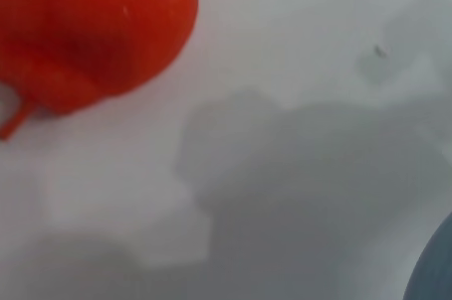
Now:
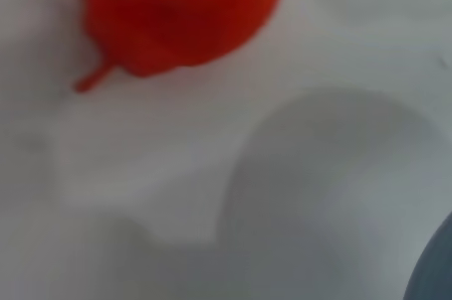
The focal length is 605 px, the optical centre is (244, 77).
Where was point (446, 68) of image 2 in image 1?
[385, 57]
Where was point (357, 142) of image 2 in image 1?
[301, 147]
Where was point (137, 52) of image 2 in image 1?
[52, 90]
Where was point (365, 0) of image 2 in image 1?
out of view
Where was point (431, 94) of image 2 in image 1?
[372, 87]
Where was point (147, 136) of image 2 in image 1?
[77, 174]
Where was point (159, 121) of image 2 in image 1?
[88, 157]
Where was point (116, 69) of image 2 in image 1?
[38, 108]
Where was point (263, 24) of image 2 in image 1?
[182, 43]
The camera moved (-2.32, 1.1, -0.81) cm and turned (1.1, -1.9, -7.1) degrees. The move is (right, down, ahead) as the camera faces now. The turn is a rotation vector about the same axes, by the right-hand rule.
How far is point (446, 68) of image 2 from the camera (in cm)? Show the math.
In image 1: (385, 57)
Lens distortion: small
Without the rotation = (385, 57) rotated by (-1.1, 1.9, 7.1) degrees = (407, 87)
Parallax in x = 407 - 446 = -39 px
Pixels from centre = 407 - 244 = 163 px
Depth = (focal length * move right - pixels from centre * move ahead) / parallax = (605 * (-2.32) - 163 * (-0.81)) / (-39) = (-1403.6 - (-132.03)) / (-39) = -1271.57 / (-39) = 32.6 cm
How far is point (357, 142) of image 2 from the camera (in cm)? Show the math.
In image 1: (301, 147)
Lens distortion: small
Without the rotation = (301, 147) rotated by (-1.1, 1.9, 7.1) degrees = (312, 167)
Parallax in x = 312 - 357 = -45 px
Pixels from centre = 312 - 244 = 68 px
Depth = (focal length * move right - pixels from centre * move ahead) / parallax = (605 * (-2.32) - 68 * (-0.81)) / (-45) = (-1403.6 - (-55.08)) / (-45) = -1348.52 / (-45) = 30.0 cm
